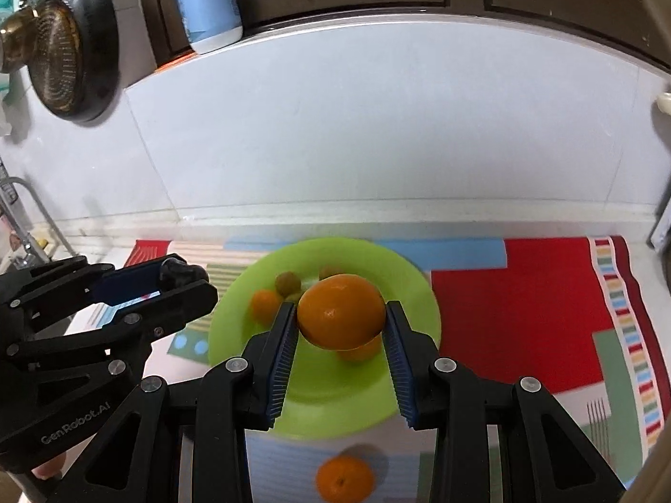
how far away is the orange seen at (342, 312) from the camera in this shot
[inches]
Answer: Estimated at 4 in.
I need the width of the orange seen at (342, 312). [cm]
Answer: Around 3 cm across.
